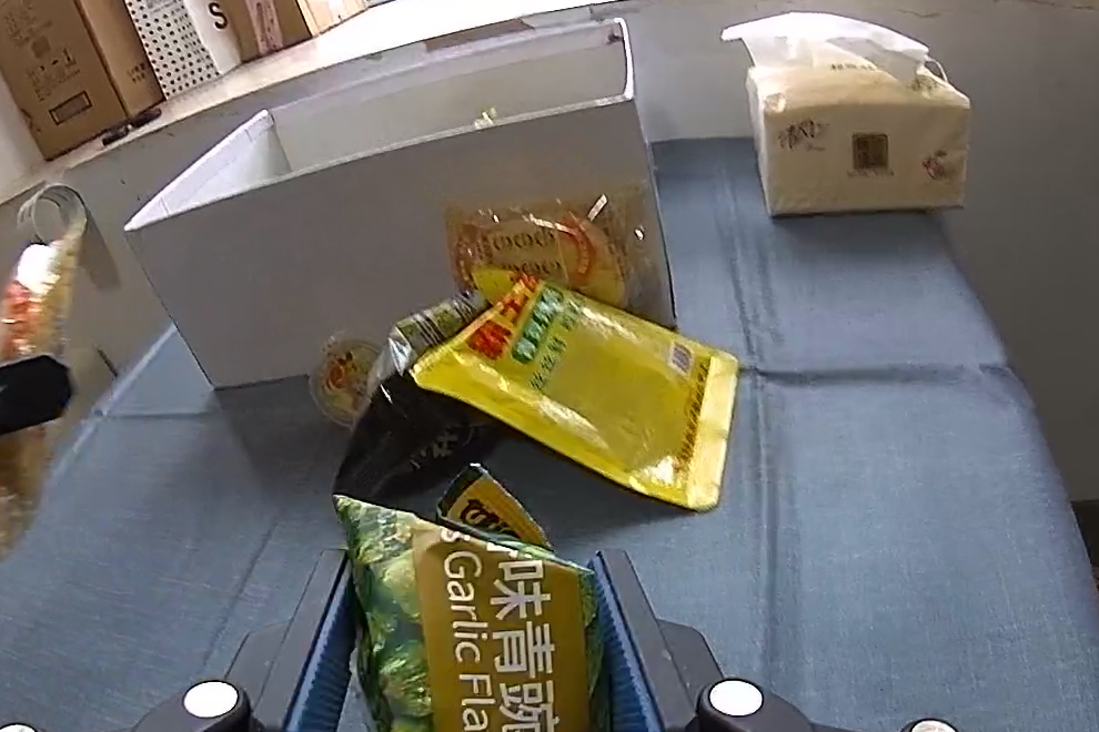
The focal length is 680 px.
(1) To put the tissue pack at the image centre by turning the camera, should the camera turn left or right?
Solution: right
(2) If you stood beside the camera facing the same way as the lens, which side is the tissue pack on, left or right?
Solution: right
